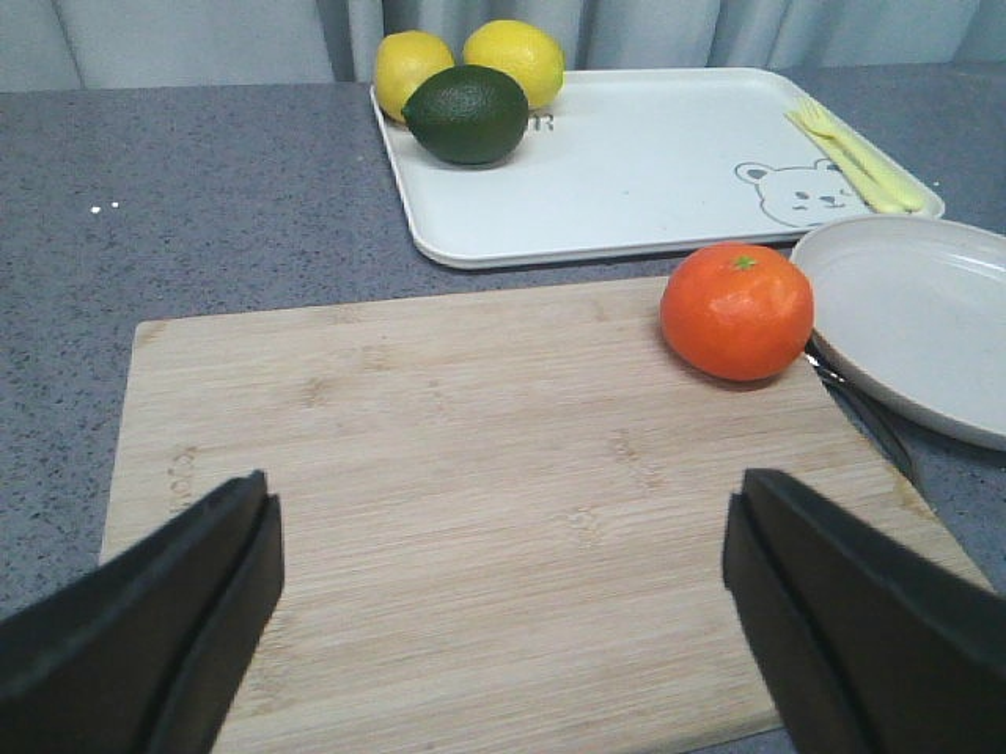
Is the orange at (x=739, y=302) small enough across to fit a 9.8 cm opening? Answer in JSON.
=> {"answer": true}
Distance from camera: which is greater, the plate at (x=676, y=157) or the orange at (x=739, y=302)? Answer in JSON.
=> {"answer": "plate"}
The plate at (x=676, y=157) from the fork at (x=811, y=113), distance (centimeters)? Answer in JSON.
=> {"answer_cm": 15.0}
